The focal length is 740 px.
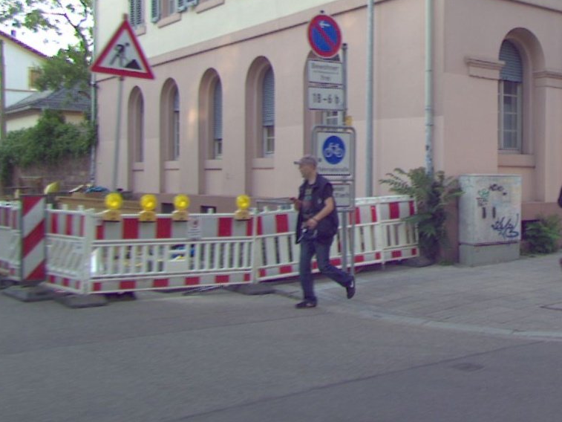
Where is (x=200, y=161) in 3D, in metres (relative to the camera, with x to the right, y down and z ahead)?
(-1.97, -1.23, 19.49)

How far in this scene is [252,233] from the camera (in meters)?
10.2

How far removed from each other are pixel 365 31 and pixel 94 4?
1511 cm

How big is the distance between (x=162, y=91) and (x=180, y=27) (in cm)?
204

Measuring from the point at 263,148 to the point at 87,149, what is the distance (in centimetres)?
1051

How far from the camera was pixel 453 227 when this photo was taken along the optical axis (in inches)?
460

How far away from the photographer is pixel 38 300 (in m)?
9.65

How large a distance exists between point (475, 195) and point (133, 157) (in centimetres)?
1441

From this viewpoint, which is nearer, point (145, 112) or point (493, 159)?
point (493, 159)

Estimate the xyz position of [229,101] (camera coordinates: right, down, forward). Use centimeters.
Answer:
(-117, -251, 1793)

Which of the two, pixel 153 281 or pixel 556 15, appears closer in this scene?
pixel 153 281

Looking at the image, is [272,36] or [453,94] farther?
[272,36]

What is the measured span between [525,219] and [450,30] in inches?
145

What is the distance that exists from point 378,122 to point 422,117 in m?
1.16

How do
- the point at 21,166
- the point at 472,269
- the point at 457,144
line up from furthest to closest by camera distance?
the point at 21,166
the point at 457,144
the point at 472,269

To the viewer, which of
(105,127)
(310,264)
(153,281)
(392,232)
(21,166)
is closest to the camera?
(310,264)

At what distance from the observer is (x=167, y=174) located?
21.5 metres

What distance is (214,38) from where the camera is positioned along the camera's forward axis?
1845 centimetres

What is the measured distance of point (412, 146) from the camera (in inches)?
484

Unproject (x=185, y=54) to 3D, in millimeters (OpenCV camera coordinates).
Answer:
(-2397, -3932, 19824)

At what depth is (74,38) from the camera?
113 ft

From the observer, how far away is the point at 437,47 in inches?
459

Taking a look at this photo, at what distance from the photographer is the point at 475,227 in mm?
11454
